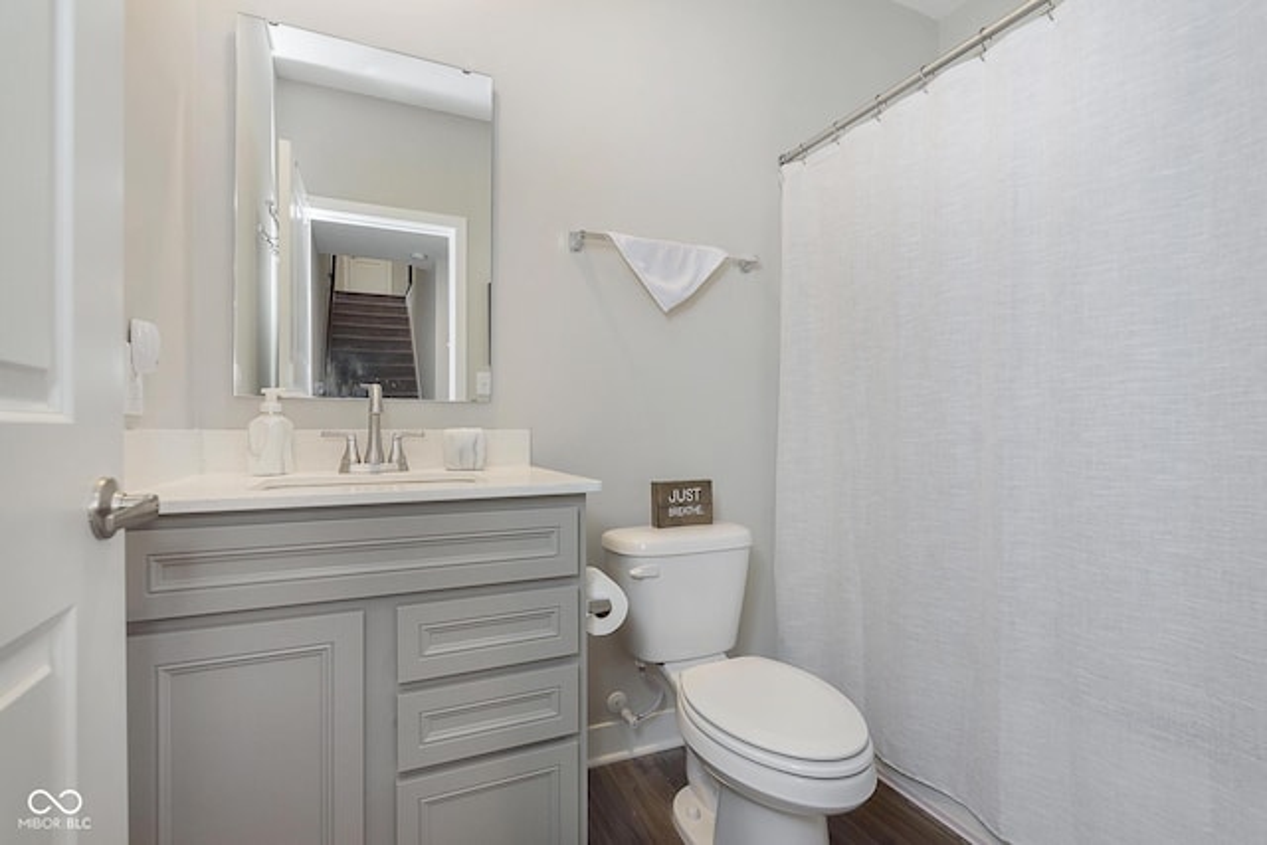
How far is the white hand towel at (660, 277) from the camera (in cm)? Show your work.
Edges: (618, 252), (728, 253)
Physical size ≈ 34.9 cm
Apparent size = √((728 − 618)² + (253 − 252)²) = 110 px
Focal length ≈ 580 px
Distance from the camera = focal length × physical size / apparent size = 580 × 34.9 / 110 = 184.0 cm
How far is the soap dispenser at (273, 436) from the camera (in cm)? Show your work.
Edges: (270, 387), (270, 475)
Physical size ≈ 20.6 cm
Apparent size = 475 − 387 = 88 px
Distance from the camera = focal length × physical size / apparent size = 580 × 20.6 / 88 = 135.8 cm
